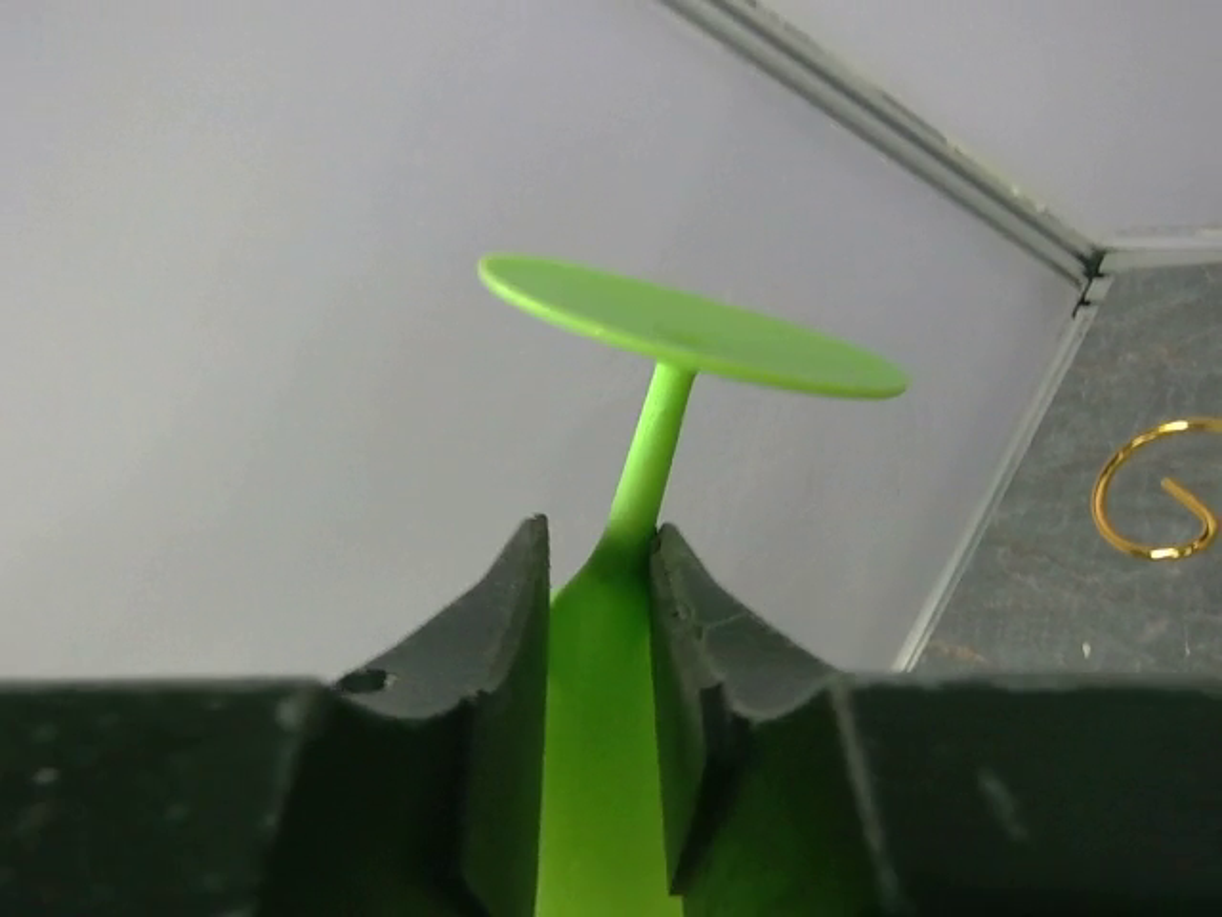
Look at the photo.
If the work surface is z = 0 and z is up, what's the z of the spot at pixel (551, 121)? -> It's 0.519 m up.
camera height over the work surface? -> The camera is at 0.528 m.
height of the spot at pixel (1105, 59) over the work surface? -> Its height is 0.223 m.
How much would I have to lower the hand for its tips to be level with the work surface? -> I'd estimate 0.483 m.
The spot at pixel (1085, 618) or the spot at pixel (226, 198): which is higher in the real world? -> The spot at pixel (226, 198) is higher.
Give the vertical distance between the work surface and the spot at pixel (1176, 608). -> It's 0.000 m up.
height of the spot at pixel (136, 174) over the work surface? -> It's 0.775 m up.
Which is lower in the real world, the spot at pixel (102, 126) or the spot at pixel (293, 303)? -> It's the spot at pixel (293, 303).
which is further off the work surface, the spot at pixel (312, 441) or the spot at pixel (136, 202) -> It's the spot at pixel (136, 202).
